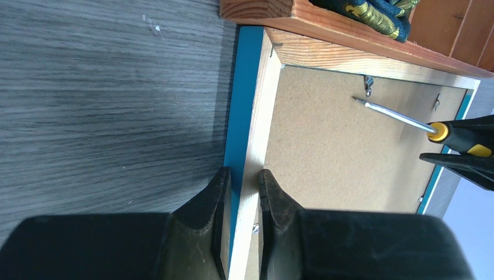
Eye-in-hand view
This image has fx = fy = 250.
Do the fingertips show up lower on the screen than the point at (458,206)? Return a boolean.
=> False.
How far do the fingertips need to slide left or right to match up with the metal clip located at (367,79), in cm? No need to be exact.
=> To line the gripper up with the metal clip located at (367,79), it needs to move 10 cm to the right.
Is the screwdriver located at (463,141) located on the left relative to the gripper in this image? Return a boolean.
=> false
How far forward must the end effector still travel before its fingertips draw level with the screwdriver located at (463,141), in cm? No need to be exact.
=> In the gripper's forward direction, the gap from the tips to the screwdriver located at (463,141) measures 7 cm.
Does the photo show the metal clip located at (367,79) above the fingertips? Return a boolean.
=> True.
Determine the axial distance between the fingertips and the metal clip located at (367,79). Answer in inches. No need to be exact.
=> The approach depth from the fingertips to the metal clip located at (367,79) is about 3 in.
